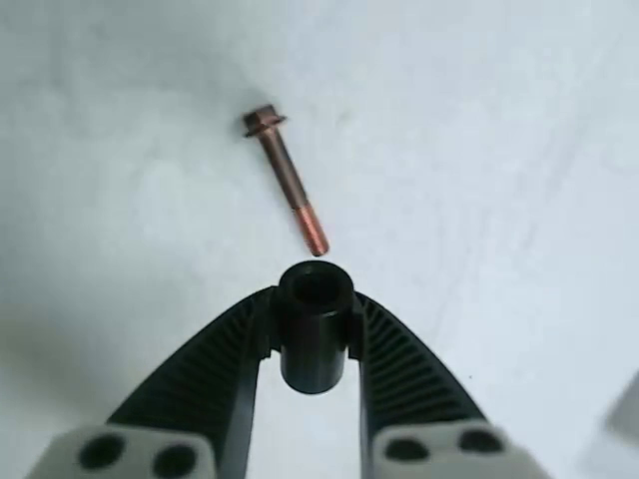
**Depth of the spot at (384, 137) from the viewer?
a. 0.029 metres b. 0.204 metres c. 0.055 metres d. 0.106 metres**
b

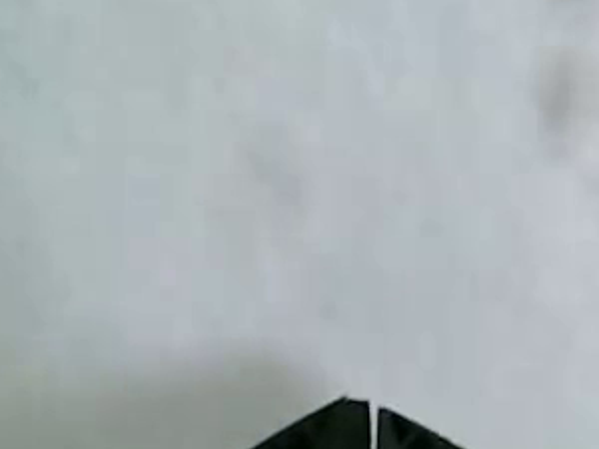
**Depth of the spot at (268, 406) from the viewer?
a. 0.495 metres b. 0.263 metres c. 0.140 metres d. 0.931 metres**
c

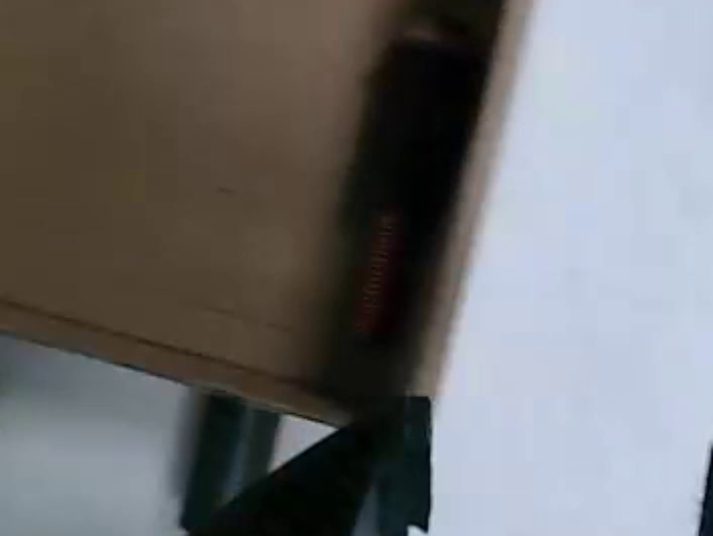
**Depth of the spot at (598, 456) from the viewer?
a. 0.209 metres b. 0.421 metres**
a

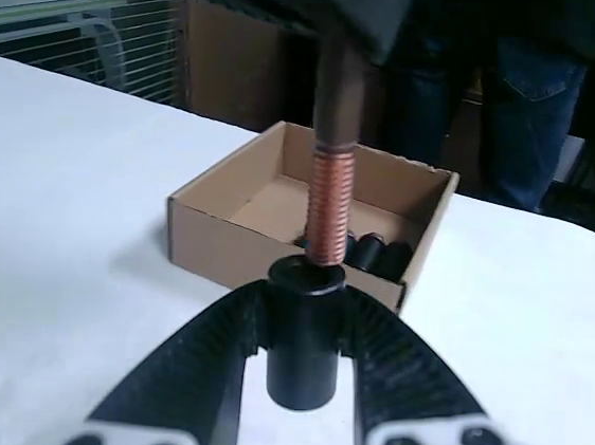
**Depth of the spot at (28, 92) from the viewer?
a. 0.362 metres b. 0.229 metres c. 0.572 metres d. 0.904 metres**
c

